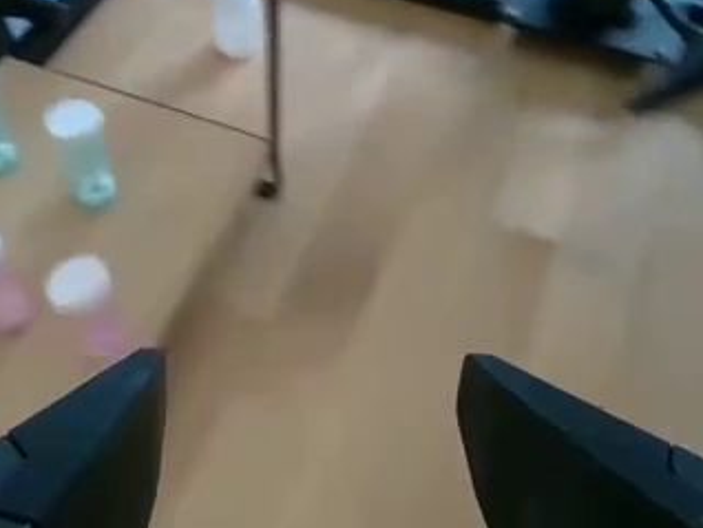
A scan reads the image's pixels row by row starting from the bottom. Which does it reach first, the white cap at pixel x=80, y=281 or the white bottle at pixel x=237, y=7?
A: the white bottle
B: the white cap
B

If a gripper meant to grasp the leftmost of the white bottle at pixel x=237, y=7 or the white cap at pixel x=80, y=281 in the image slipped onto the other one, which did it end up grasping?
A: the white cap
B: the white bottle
B

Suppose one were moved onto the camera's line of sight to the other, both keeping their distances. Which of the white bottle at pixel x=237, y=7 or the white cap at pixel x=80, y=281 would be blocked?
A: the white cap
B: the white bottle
B

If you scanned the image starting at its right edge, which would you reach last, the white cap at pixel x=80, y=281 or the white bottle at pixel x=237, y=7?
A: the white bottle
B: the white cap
B

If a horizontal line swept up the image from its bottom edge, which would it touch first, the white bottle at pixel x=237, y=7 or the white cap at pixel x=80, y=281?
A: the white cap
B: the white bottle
A

